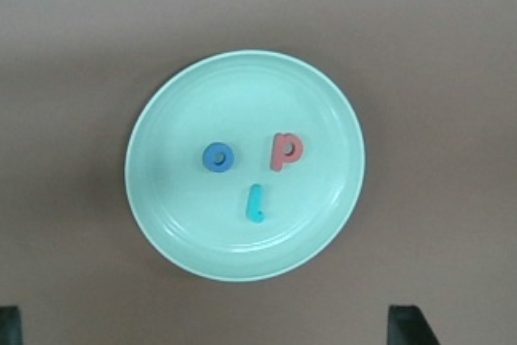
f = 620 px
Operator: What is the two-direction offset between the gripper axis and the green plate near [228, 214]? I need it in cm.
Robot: 0.5 cm to the left and 8.1 cm down.
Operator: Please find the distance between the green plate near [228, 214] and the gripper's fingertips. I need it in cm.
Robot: 37.0 cm.
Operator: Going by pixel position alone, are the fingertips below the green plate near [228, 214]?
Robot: Yes.
